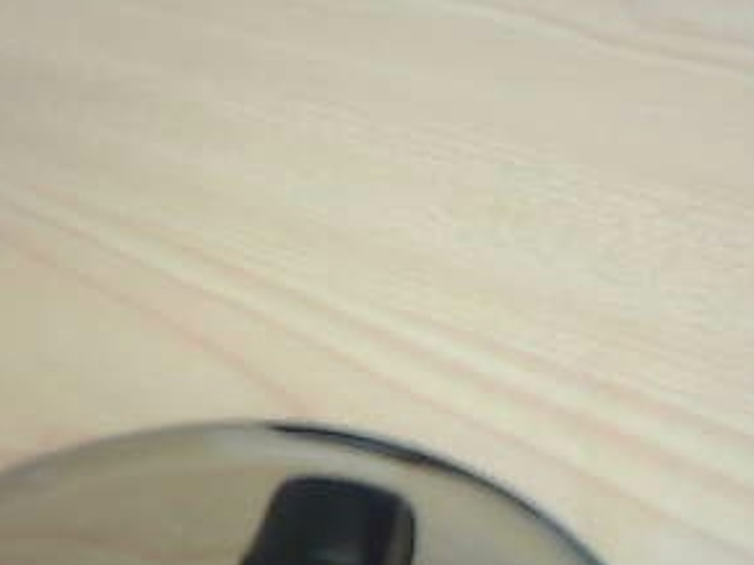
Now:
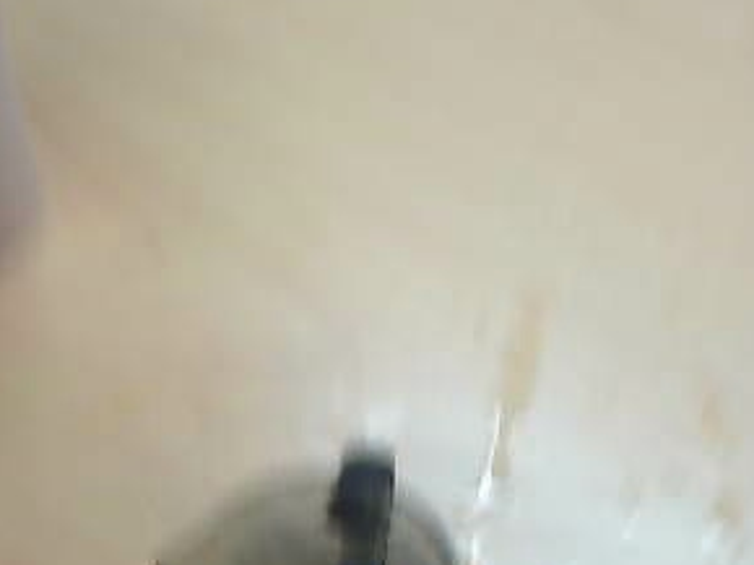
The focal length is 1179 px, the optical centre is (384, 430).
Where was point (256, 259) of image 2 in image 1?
[140, 315]
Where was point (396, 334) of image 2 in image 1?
[384, 404]
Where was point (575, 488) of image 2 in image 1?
out of view
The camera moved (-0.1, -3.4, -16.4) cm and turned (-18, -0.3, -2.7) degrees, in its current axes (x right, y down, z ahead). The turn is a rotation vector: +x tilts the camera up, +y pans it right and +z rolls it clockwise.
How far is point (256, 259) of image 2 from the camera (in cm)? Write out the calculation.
In image 1: (140, 315)
Lens distortion: small
With the camera's turn undone = (140, 315) rotated by (18, 0.3, 2.7) degrees = (141, -97)
Parallax in y = -97 − 259 = -356 px
Pixels from centre = -97 − 430 = -527 px
Depth = (focal length × move down − pixels from centre × move ahead) / parallax = (1179 × (-3.4) − (-527) × (-16.4)) / (-356) = (-4008.6 − 8642.8) / (-356) = -12651.4 / (-356) = 35.5 cm
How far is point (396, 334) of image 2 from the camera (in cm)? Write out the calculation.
In image 1: (384, 404)
Lens distortion: small
With the camera's turn undone = (384, 404) rotated by (18, 0.3, 2.7) degrees = (401, 18)
Parallax in y = 18 − 334 = -316 px
Pixels from centre = 18 − 430 = -412 px
Depth = (focal length × move down − pixels from centre × move ahead) / parallax = (1179 × (-3.4) − (-412) × (-16.4)) / (-316) = (-4008.6 − 6756.8) / (-316) = -10765.4 / (-316) = 34.1 cm
